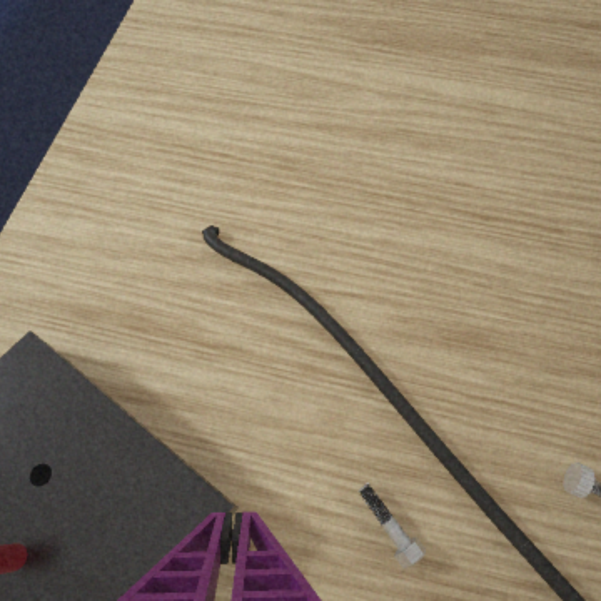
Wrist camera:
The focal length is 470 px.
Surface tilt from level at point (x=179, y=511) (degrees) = 0
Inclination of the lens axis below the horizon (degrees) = 65
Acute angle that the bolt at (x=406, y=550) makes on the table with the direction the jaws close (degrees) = 56
